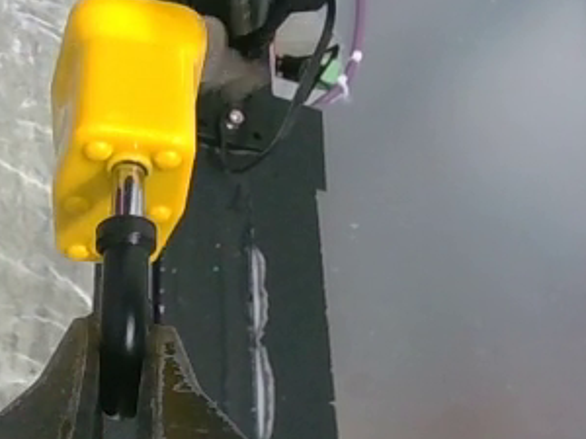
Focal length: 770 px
[request] How much more depth does point 346,244 have than point 110,94?
[reply] Close to 15.6 inches.
[request] Distance of point 317,118 from the lens?
[reply] Looks like 22.1 inches.
[request] How far from the camera would you say point 407,365 is?
[reply] Roughly 20.4 inches.
[request] Point 372,235 and the yellow padlock located at 122,125: which is further from the camera?
[reply] Point 372,235, by depth.
[request] How far off is point 461,39 from whoever took this picture?
[reply] About 27.4 inches from the camera.
